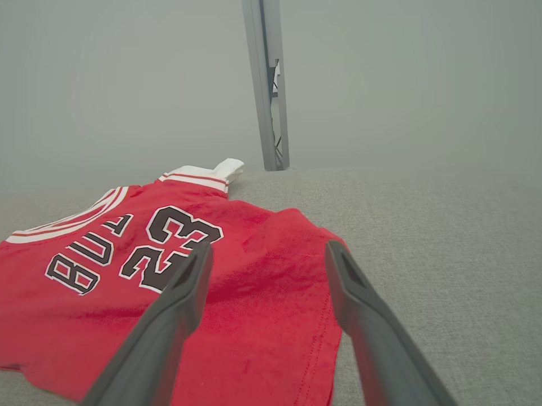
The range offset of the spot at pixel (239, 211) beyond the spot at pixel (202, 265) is 18.2 cm.
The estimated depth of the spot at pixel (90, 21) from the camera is 57.6 cm.
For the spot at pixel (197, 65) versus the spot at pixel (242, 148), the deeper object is the spot at pixel (242, 148).
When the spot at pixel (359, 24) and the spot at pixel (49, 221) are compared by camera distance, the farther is the spot at pixel (359, 24).
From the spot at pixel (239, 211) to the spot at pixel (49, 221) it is 29.0 cm.
